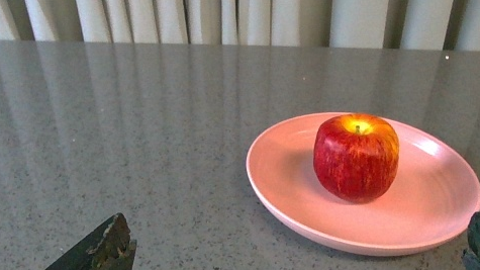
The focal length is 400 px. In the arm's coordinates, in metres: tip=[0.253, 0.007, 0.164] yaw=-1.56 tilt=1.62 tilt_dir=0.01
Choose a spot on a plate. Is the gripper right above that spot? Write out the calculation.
Plate: pixel (438, 209)
Where the gripper would land: below the image
Error right in the image ≈ 0.147 m
Error up in the image ≈ 0.181 m
Image right, in the arm's axes = (cos(yaw), sin(yaw)) = (cos(-1.56), sin(-1.56)) = (0.011, -1.000)
Image up, in the arm's axes = (-sin(yaw), cos(yaw)) = (1.000, 0.011)
Move = error right × image right + error up × image up = 0.147 × (0.011, -1.000) + 0.181 × (1.000, 0.011) = (0.183, -0.145) m
Target = tip + move = (0.253, 0.007) + (0.183, -0.145) = (0.436, -0.138) m
Distance to move = √(0.183² + (-0.145)²) = 0.233 m
Lined up (within 0.02 m)? 0.233 ≥ 0.02, so no
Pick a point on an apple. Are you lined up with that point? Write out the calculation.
Apple: pixel (357, 157)
Where the gripper would land: below the image
Error right in the image ≈ 0.072 m
Error up in the image ≈ 0.179 m
Image right, in the arm's axes = (cos(yaw), sin(yaw)) = (cos(-1.56), sin(-1.56)) = (0.011, -1.000)
Image up, in the arm's axes = (-sin(yaw), cos(yaw)) = (1.000, 0.011)
Move = error right × image right + error up × image up = 0.072 × (0.011, -1.000) + 0.179 × (1.000, 0.011) = (0.180, -0.070) m
Target = tip + move = (0.253, 0.007) + (0.180, -0.070) = (0.433, -0.063) m
Distance to move = √(0.180² + (-0.070)²) = 0.193 m
Lined up (within 0.02 m)? 0.193 ≥ 0.02, so no
